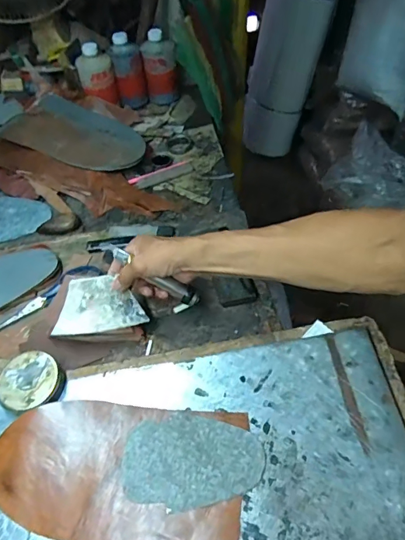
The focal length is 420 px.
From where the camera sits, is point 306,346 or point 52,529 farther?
point 306,346

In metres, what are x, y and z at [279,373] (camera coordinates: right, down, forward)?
(0.094, 0.125, 0.509)

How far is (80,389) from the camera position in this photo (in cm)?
51.5

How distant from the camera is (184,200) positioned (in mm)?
785

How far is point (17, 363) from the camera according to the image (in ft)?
1.73

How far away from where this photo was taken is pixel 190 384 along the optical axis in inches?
20.27

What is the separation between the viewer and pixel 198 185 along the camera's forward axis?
2.671 ft

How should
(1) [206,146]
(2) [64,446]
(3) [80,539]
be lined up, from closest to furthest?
(3) [80,539] → (2) [64,446] → (1) [206,146]

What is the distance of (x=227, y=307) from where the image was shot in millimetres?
607

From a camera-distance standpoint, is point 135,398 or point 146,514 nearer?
point 146,514

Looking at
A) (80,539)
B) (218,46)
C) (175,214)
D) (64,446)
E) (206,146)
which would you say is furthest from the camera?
(218,46)

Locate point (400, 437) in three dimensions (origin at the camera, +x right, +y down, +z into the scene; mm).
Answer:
(212, 180, 452)

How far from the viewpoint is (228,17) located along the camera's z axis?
0.99 metres

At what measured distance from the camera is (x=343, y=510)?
1.381 ft

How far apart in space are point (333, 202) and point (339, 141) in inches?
14.72

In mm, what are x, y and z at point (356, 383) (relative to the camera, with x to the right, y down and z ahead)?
(180, 132, 491)

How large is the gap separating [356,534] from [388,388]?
15.6 centimetres

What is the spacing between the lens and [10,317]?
63.0 centimetres

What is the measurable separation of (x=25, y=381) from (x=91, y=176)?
16.99 inches

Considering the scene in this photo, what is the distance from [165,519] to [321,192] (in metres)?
1.45

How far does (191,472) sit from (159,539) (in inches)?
2.70

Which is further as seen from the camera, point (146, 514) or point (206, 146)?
point (206, 146)

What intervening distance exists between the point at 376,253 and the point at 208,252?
0.614 feet
